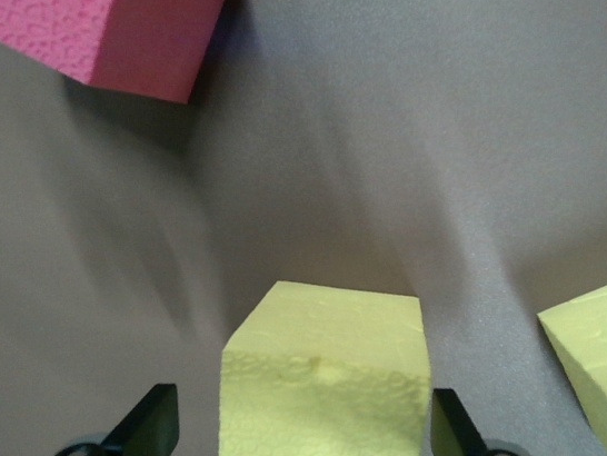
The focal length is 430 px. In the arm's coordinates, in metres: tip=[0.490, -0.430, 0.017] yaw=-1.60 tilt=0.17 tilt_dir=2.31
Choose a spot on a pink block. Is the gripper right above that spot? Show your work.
Pink block: pixel (132, 33)
Spot straight below the gripper: (305, 410)
Gap right in the picture ≈ -0.042 m
Gap up in the picture ≈ 0.130 m
Picture right, in the arm's axes = (cos(yaw), sin(yaw)) = (cos(-1.60), sin(-1.60)) = (-0.029, -1.000)
Picture up, in the arm's axes = (-sin(yaw), cos(yaw)) = (1.000, -0.029)
Move = gap right × picture right + gap up × picture up = -0.042 × (-0.029, -1.000) + 0.130 × (1.000, -0.029) = (0.131, 0.038) m
New position = tip + move = (0.490, -0.430) + (0.131, 0.038) = (0.621, -0.392) m
Length of the move = √(0.131² + 0.038²) = 0.136 m
Lined up (within 0.02 m)? 0.136 ≥ 0.02, so no
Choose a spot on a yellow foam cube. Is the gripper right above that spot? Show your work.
Yellow foam cube: pixel (325, 373)
Spot straight below the gripper: (305, 410)
Gap right in the picture ≈ 0.013 m
Gap up in the picture ≈ 0.037 m
Picture right, in the arm's axes = (cos(yaw), sin(yaw)) = (cos(-1.60), sin(-1.60)) = (-0.029, -1.000)
Picture up, in the arm's axes = (-sin(yaw), cos(yaw)) = (1.000, -0.029)
Move = gap right × picture right + gap up × picture up = 0.013 × (-0.029, -1.000) + 0.037 × (1.000, -0.029) = (0.037, -0.014) m
New position = tip + move = (0.490, -0.430) + (0.037, -0.014) = (0.527, -0.444) m
Length of the move = √(0.037² + (-0.014)²) = 0.040 m
Lined up (within 0.02 m)? 0.040 ≥ 0.02, so no
